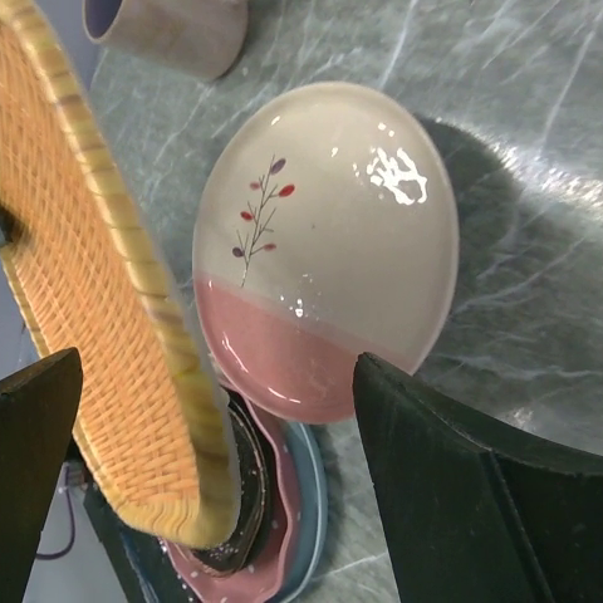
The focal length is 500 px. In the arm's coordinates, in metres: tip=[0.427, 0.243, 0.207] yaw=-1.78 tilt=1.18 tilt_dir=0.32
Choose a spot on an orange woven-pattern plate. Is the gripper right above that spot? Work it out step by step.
Orange woven-pattern plate: at (87, 275)
Going straight down, the gripper lands at: (493, 343)
Error right in the image ≈ -0.094 m
Error up in the image ≈ 0.032 m
Image right, in the arm's axes = (cos(yaw), sin(yaw)) = (cos(-1.78), sin(-1.78)) = (-0.208, -0.978)
Image up, in the arm's axes = (-sin(yaw), cos(yaw)) = (0.978, -0.208)
Move = error right × image right + error up × image up = -0.094 × (-0.208, -0.978) + 0.032 × (0.978, -0.208) = (0.051, 0.085) m
Target = tip + move = (0.427, 0.243) + (0.051, 0.085) = (0.478, 0.328) m
Length of the move = √(0.051² + 0.085²) = 0.099 m
Lined up (within 0.02 m)? 0.099 ≥ 0.02, so no
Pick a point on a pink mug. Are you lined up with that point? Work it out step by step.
Pink mug: at (192, 37)
Going straight down, the gripper lands at: (493, 343)
Error right in the image ≈ -0.203 m
Error up in the image ≈ 0.244 m
Image right, in the arm's axes = (cos(yaw), sin(yaw)) = (cos(-1.78), sin(-1.78)) = (-0.208, -0.978)
Image up, in the arm's axes = (-sin(yaw), cos(yaw)) = (0.978, -0.208)
Move = error right × image right + error up × image up = -0.203 × (-0.208, -0.978) + 0.244 × (0.978, -0.208) = (0.281, 0.148) m
Target = tip + move = (0.427, 0.243) + (0.281, 0.148) = (0.708, 0.391) m
Length of the move = √(0.281² + 0.148²) = 0.318 m
Lined up (within 0.02 m)? 0.318 ≥ 0.02, so no
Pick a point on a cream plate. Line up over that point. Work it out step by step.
Cream plate: at (327, 231)
Going straight down, the gripper lands at: (493, 343)
Error right in the image ≈ -0.076 m
Error up in the image ≈ 0.067 m
Image right, in the arm's axes = (cos(yaw), sin(yaw)) = (cos(-1.78), sin(-1.78)) = (-0.208, -0.978)
Image up, in the arm's axes = (-sin(yaw), cos(yaw)) = (0.978, -0.208)
Move = error right × image right + error up × image up = -0.076 × (-0.208, -0.978) + 0.067 × (0.978, -0.208) = (0.081, 0.060) m
Target = tip + move = (0.427, 0.243) + (0.081, 0.060) = (0.508, 0.303) m
Length of the move = √(0.081² + 0.060²) = 0.101 m
Already lined up (within 0.02 m)? 0.101 ≥ 0.02, so no
